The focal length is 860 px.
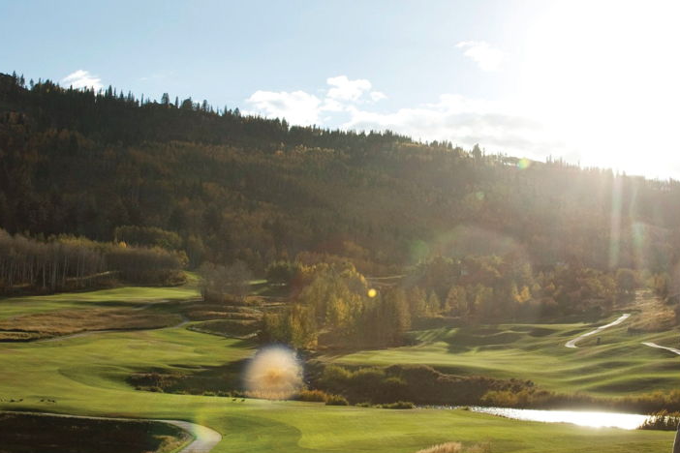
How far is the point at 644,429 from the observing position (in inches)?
1542

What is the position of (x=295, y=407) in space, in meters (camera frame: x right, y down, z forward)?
(-2.26, 9.89, 47.93)

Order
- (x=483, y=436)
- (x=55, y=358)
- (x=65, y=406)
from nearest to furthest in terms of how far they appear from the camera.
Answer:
1. (x=483, y=436)
2. (x=65, y=406)
3. (x=55, y=358)

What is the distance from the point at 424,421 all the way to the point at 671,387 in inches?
1490

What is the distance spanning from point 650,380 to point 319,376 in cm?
2947

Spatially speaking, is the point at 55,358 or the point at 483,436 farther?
the point at 55,358

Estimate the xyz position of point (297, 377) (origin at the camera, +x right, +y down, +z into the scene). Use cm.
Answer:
(-355, 1363, 7910)

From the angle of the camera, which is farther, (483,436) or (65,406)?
(65,406)

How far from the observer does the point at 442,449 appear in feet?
77.7

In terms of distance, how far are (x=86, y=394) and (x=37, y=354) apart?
23.5 meters

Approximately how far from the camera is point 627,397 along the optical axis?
65.9m

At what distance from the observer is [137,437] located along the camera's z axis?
40475 mm

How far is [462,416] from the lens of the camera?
40.5 meters

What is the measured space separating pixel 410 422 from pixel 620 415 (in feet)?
95.5

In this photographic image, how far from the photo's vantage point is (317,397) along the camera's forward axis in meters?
63.9

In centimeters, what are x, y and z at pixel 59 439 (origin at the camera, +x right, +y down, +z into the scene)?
(-1275, 991, 4213)

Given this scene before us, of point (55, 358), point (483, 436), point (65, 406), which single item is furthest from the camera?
point (55, 358)

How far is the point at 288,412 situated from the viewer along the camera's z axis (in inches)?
1715

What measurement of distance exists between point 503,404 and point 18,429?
38.0 metres

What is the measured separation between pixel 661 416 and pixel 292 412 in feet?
64.2

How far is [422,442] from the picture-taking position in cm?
3117

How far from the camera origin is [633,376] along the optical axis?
246 ft

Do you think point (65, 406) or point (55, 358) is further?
point (55, 358)
